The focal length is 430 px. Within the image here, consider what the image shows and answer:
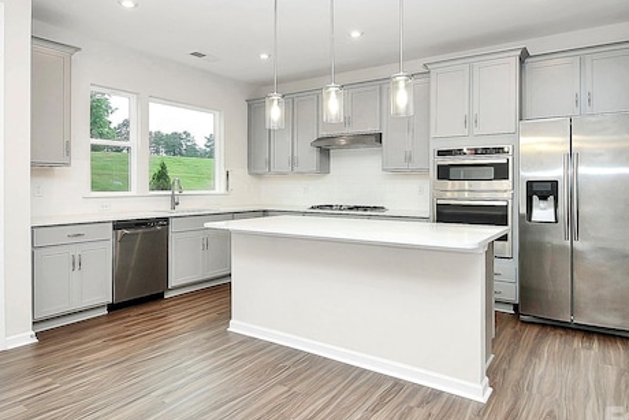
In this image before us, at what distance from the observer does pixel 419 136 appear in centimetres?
493

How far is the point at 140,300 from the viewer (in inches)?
180

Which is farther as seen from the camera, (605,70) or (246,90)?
(246,90)

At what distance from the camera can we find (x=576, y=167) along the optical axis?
3.61 m

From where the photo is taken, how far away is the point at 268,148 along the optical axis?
20.3 ft

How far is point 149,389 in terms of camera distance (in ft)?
8.63

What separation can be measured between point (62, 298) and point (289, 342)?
2036 millimetres

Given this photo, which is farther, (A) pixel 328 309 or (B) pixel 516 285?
(B) pixel 516 285

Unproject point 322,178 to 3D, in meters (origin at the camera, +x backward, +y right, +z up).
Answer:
(-6.09, 0.10, 0.45)

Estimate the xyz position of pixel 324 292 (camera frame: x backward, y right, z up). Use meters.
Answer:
(-3.16, 0.07, -0.59)

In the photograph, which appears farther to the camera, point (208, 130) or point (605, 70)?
point (208, 130)

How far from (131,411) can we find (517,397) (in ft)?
7.11

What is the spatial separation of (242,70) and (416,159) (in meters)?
2.55

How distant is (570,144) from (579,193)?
416mm

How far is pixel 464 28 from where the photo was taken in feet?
13.5

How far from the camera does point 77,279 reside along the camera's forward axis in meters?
3.84

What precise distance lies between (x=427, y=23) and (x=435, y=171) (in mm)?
1452

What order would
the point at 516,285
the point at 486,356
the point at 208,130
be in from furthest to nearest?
the point at 208,130
the point at 516,285
the point at 486,356

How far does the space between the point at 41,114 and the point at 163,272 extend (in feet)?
6.27

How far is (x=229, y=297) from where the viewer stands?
15.6 feet

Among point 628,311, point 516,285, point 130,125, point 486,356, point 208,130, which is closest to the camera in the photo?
point 486,356

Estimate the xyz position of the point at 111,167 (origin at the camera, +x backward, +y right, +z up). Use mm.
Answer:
(-4785, -2266, 477)

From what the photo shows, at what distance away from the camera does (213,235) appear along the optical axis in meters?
5.21
